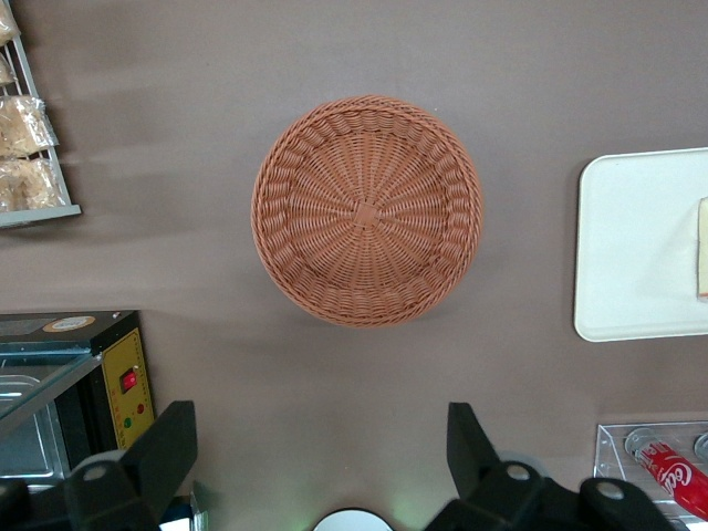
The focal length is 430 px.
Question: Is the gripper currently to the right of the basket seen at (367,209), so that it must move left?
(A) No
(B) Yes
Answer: (A)

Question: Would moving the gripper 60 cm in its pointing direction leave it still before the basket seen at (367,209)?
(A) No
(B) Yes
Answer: (A)

